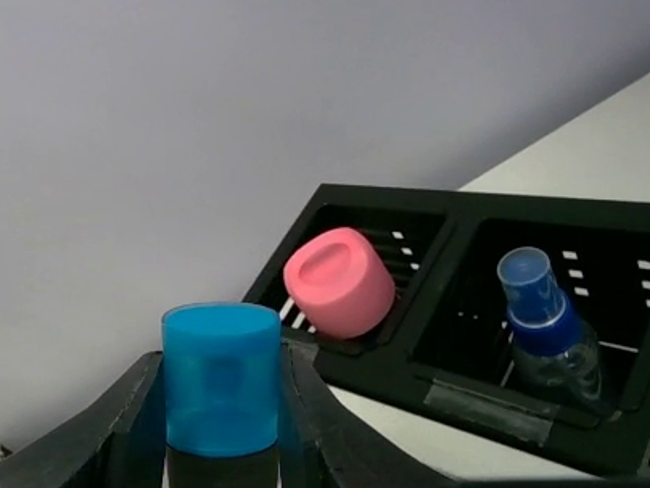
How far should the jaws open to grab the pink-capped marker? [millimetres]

40 millimeters

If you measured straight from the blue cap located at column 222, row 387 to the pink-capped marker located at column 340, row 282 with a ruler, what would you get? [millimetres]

141 millimeters

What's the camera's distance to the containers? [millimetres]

187 millimeters

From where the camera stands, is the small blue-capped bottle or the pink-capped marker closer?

the small blue-capped bottle

